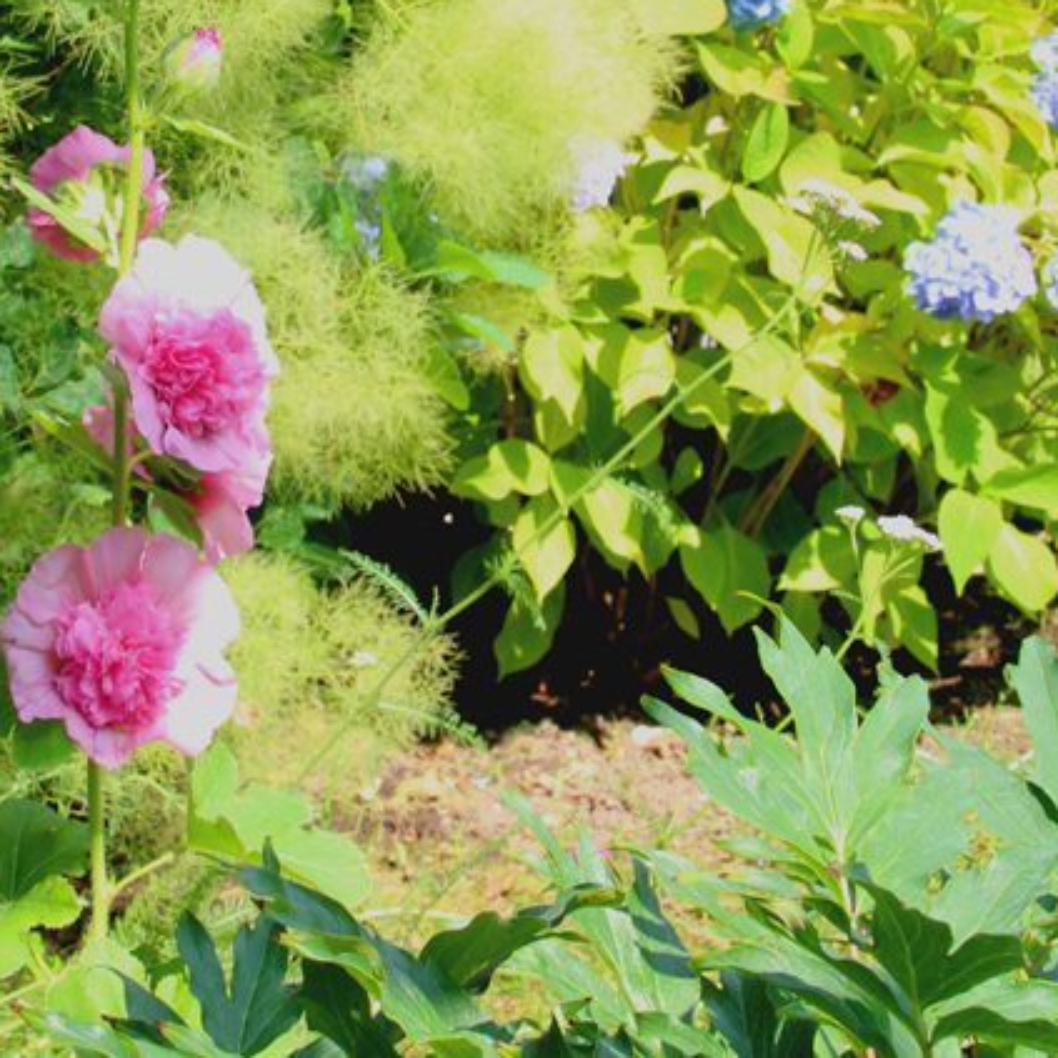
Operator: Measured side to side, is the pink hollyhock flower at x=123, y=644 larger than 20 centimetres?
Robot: no
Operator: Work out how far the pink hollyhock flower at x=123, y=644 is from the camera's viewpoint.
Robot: The pink hollyhock flower at x=123, y=644 appears at a camera distance of 80.9 centimetres.
